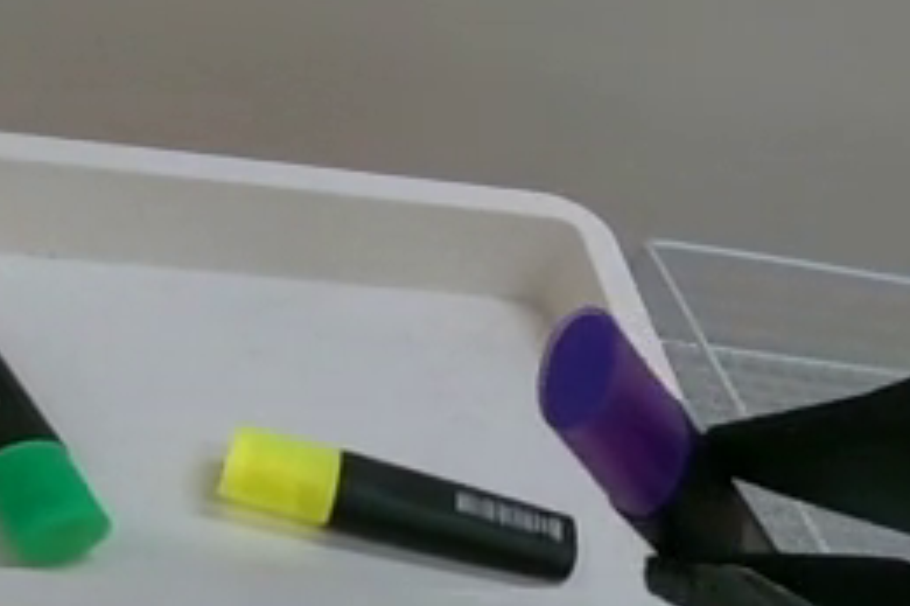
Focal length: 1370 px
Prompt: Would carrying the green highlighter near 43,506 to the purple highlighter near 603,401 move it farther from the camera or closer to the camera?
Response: closer

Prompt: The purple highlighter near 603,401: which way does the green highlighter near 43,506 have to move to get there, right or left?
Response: right

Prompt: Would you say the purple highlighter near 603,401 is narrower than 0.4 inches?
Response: no

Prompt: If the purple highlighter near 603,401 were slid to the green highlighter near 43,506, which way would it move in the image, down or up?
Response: down

